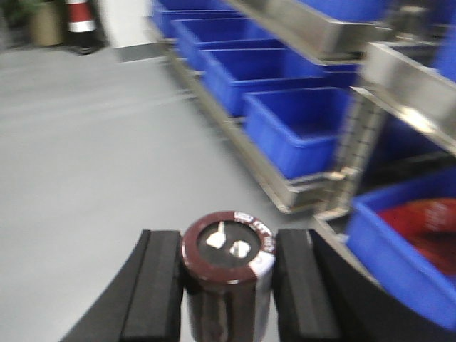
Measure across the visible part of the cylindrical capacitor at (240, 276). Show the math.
Physical span: about 2.6 cm
Edges: (189, 276), (271, 276)
Apparent span = 271 - 189 = 82 px
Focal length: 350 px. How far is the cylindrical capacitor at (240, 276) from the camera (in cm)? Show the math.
Distance from the camera = focal length * physical span / apparent span = 350 * 2.6 / 82 = 11.1 cm
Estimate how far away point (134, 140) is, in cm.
188.9
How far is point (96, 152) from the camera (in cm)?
180.3
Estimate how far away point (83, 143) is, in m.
1.852
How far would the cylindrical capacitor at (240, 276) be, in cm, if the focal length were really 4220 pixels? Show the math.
Distance from the camera = focal length * physical span / apparent span = 4220 * 2.6 / 82 = 133.8 cm
